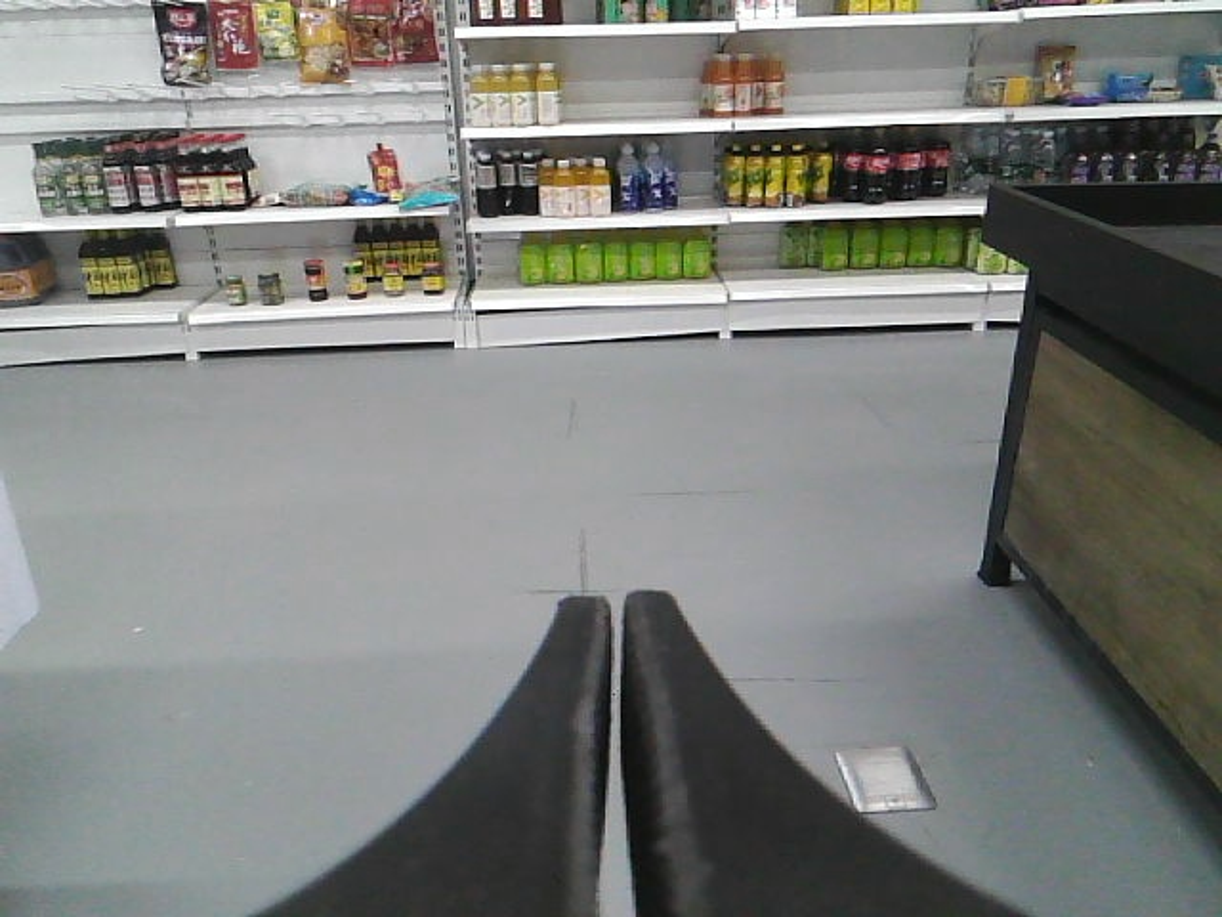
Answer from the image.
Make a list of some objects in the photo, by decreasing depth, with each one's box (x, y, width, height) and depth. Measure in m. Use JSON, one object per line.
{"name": "green bottle", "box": [850, 220, 30, 49], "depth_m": 3.317}
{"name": "white store shelf", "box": [722, 269, 267, 33], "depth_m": 3.280}
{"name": "white store shelf", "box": [470, 277, 257, 36], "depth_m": 3.270}
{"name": "small jar", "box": [422, 260, 25, 34], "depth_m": 3.247}
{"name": "small jar", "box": [225, 275, 23, 31], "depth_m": 3.218}
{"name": "small jar", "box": [304, 258, 24, 44], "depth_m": 3.201}
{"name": "small jar", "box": [344, 258, 25, 42], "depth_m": 3.199}
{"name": "small jar", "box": [258, 273, 26, 33], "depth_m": 3.187}
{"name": "white store shelf", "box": [468, 201, 261, 34], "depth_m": 3.184}
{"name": "white store shelf", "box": [727, 197, 260, 28], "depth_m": 3.160}
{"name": "snack bag", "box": [298, 6, 53, 78], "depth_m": 3.146}
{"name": "snack bag", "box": [153, 0, 57, 86], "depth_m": 3.106}
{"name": "white store shelf", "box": [172, 204, 277, 23], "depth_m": 3.102}
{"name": "black wooden checkout counter", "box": [980, 185, 242, 602], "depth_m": 1.393}
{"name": "silver metal floor plate", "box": [836, 747, 100, 67], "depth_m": 1.358}

